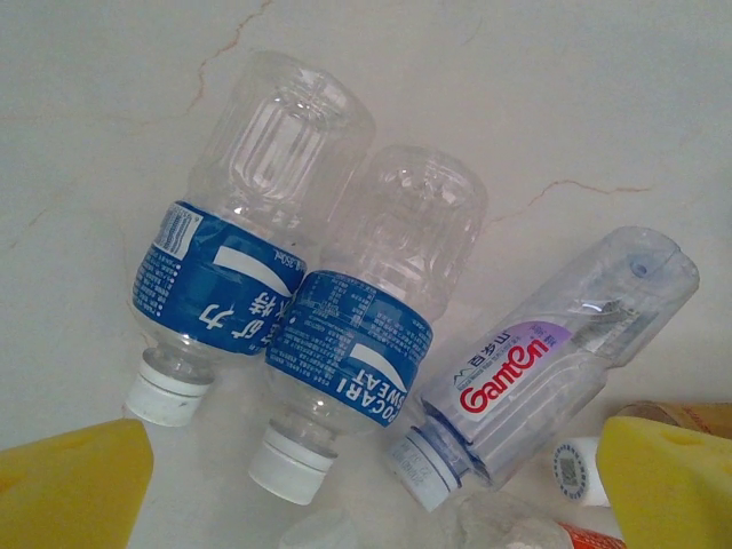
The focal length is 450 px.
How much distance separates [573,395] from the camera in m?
0.20

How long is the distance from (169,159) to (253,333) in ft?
0.38

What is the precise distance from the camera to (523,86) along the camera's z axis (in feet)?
0.96

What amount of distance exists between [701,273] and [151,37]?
0.37m

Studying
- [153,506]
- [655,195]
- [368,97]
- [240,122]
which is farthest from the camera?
[655,195]

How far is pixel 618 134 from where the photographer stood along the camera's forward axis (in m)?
0.30

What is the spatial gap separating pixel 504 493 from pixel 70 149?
0.897 ft

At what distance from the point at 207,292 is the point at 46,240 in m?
0.11

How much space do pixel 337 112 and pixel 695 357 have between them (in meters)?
0.26

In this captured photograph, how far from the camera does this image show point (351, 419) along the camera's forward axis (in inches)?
7.01

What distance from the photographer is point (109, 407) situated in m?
0.21

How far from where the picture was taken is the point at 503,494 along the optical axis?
8.05 inches

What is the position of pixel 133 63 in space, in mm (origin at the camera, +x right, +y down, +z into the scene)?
(-129, -116, 246)

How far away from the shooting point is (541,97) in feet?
0.97

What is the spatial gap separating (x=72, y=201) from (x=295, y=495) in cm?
17.9

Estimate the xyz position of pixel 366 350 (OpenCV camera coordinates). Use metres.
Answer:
(0.000, 0.030, 0.174)

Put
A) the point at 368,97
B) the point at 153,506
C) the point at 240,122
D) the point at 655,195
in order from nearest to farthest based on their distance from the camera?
the point at 240,122 < the point at 153,506 < the point at 368,97 < the point at 655,195

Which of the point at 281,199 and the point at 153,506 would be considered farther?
the point at 153,506

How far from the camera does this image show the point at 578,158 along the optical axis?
0.29 metres

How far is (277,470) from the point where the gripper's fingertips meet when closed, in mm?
99

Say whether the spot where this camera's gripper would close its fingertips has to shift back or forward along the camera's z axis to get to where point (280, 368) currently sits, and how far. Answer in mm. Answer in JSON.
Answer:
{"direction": "forward", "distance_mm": 82}

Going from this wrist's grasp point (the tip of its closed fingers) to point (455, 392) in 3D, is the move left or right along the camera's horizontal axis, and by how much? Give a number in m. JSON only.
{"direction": "right", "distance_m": 0.037}

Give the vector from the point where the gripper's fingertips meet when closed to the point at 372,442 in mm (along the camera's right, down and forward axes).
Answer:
(1, 50, 133)

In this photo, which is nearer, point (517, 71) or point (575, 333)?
point (575, 333)

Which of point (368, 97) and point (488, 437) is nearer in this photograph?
point (488, 437)

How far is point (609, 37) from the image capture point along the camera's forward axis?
12.53 inches

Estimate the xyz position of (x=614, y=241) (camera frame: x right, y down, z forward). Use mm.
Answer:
(133, -17, 239)
